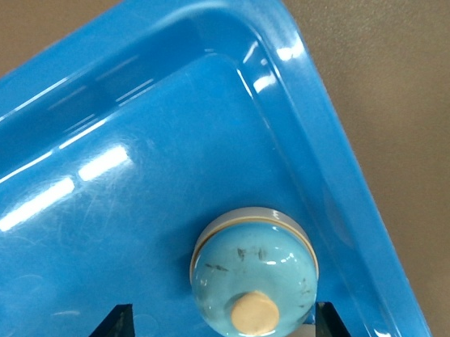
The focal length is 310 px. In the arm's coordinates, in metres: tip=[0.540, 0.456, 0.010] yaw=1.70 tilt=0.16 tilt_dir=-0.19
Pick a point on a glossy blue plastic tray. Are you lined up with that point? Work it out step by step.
Glossy blue plastic tray: pixel (176, 113)
Going straight down, the gripper lands at: (223, 309)
Offset right in the image ≈ -0.020 m
Offset up in the image ≈ 0.099 m
Image right, in the arm's axes = (cos(yaw), sin(yaw)) = (cos(1.70), sin(1.70)) = (-0.129, 0.992)
Image up, in the arm's axes = (-sin(yaw), cos(yaw)) = (-0.992, -0.129)
Move = offset right * image right + offset up * image up = -0.020 * (-0.129, 0.992) + 0.099 * (-0.992, -0.129) = (-0.096, -0.033) m
New position = tip + move = (0.540, 0.456) + (-0.096, -0.033) = (0.444, 0.423) m
Distance to move = sqrt((-0.096)^2 + (-0.033)^2) = 0.102 m
Lined up (within 0.02 m)? 0.102 >= 0.02, so no
